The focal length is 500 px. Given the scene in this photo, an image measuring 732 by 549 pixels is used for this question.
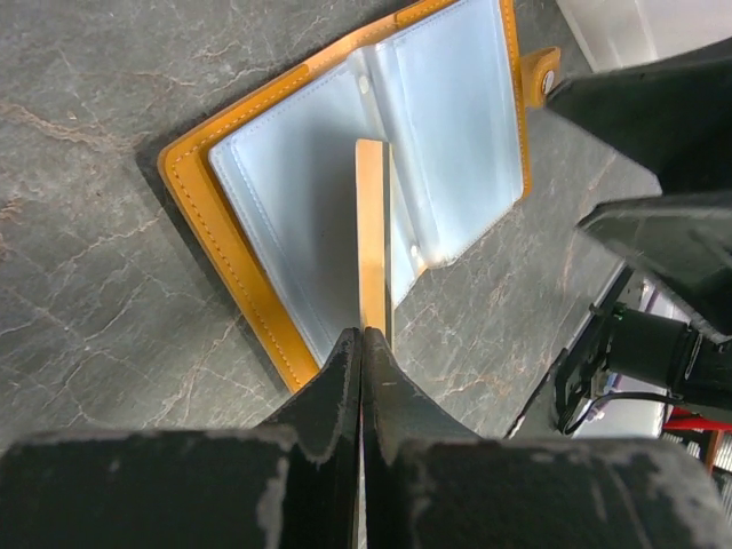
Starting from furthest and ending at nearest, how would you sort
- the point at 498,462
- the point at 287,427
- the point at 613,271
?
the point at 613,271
the point at 287,427
the point at 498,462

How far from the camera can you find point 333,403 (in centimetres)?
8.9

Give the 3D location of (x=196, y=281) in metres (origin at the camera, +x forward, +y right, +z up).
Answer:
(0.144, -0.049, -0.002)

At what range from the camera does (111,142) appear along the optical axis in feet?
0.391

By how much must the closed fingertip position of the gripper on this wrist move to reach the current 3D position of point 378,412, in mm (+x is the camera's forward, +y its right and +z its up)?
(-65, 3, -4)

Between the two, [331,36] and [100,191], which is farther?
[331,36]

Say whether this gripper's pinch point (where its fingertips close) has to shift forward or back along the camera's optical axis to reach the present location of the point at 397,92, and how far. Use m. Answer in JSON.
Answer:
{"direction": "forward", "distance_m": 0.020}

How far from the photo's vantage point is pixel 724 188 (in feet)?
0.700

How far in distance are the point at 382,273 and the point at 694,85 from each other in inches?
6.27

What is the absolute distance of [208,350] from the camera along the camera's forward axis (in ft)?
0.499

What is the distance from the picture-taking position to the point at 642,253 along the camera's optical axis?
0.176 meters

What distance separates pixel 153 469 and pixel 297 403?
58 mm

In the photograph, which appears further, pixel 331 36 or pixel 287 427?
pixel 331 36

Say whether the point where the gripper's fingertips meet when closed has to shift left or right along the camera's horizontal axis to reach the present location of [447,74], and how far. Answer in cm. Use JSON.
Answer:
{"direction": "right", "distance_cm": 3.2}

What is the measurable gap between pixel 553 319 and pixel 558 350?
4.0 cm

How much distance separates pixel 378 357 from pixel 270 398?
7.5cm

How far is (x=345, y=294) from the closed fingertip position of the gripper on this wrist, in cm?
2.9

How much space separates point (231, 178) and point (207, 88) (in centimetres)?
2.5

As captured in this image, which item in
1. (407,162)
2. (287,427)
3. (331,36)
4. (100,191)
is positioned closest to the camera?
(287,427)

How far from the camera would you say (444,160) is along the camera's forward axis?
0.194 metres

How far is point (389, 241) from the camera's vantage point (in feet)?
0.491

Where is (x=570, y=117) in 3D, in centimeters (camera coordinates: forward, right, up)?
(21.5, 8.9, 6.9)

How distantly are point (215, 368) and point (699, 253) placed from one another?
170 millimetres

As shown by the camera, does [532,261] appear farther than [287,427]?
Yes

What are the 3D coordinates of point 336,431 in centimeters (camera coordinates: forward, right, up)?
(7.5, -0.4, -2.4)

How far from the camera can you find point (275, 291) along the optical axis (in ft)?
0.507

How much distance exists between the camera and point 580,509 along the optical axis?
3.1cm
